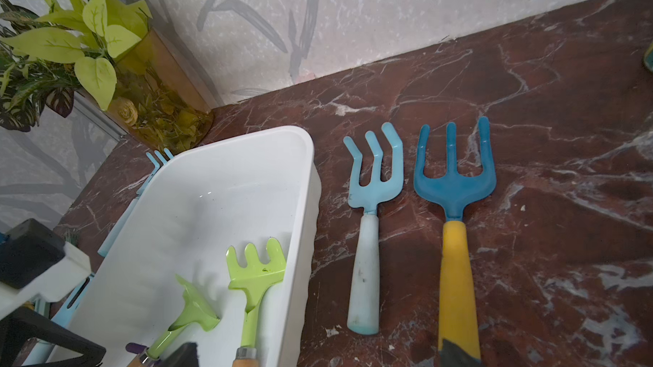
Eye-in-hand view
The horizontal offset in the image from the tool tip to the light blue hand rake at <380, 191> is 7 centimetres right.
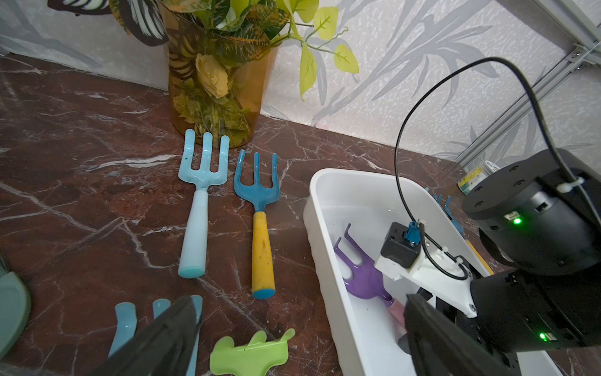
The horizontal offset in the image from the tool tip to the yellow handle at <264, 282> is 4 centimetres left.
